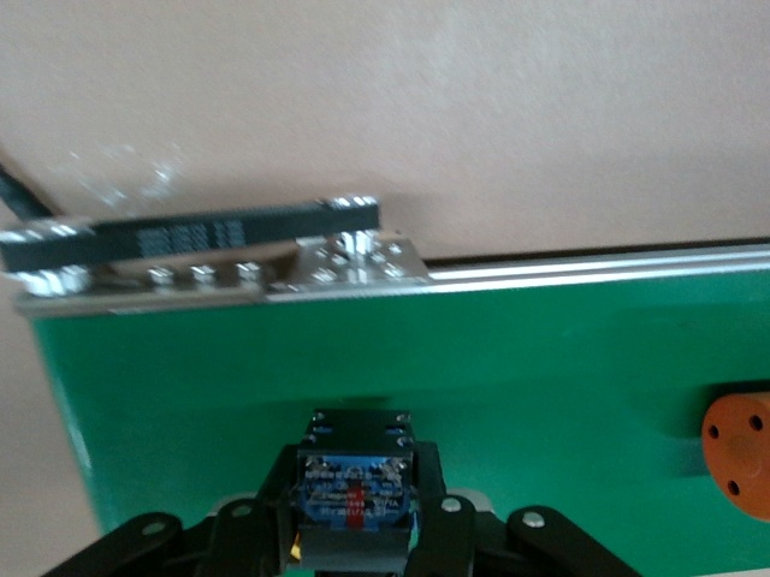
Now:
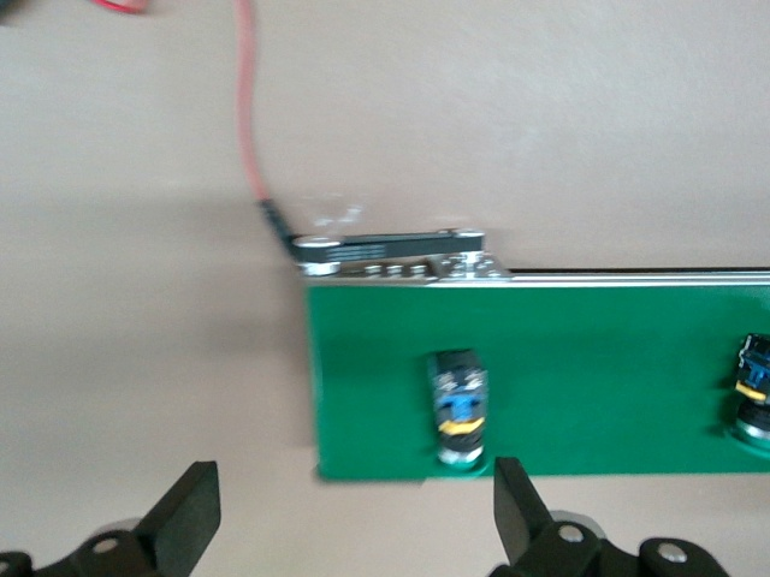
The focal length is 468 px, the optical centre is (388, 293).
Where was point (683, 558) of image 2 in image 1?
on the gripper
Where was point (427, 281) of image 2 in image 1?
[266, 294]
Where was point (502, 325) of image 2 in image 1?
[417, 363]
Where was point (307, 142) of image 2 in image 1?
[56, 52]
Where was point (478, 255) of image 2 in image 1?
[371, 238]
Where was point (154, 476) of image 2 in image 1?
out of view
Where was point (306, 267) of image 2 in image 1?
[28, 281]
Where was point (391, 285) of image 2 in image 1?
[194, 306]
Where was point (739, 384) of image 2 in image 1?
out of view
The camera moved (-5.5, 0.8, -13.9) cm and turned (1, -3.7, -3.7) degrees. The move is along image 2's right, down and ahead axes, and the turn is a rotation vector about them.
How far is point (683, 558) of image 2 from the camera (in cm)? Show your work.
Same point in image 1: it moves with the camera, so can't triangulate
Depth: about 9.2 cm
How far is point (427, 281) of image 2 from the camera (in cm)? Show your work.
Same point in image 1: (266, 294)
Lens distortion: small
With the camera's turn undone = (266, 294) rotated by (-1, 3.7, 3.7) degrees = (298, 295)
Disparity in x = 298 - 427 = -129 px
Pixels from centre = 298 - 388 = -90 px
Depth = (focal length * move right - pixels from centre * move ahead) / disparity = (468 * (-5.5) - (-90) * (-13.9)) / (-129) = (-2574 - 1251) / (-129) = -3825 / (-129) = 29.7 cm
